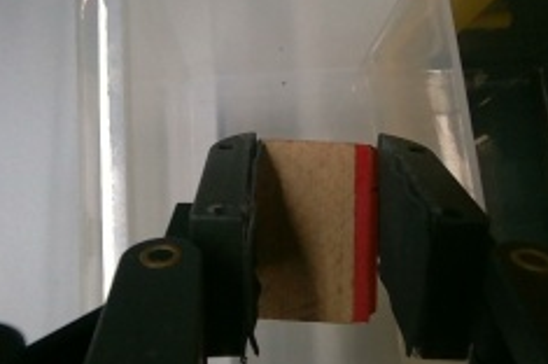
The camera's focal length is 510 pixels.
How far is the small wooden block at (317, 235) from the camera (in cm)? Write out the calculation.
Actual size ≈ 3.1 cm
Edges: (317, 143), (317, 320)
Size in pixels = 320 − 143 = 177 px
Depth = focal length × actual size / size in pixels = 510 × 3.1 / 177 = 8.9 cm
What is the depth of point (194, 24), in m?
0.140
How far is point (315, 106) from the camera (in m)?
0.208
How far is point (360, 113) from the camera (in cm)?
20.9
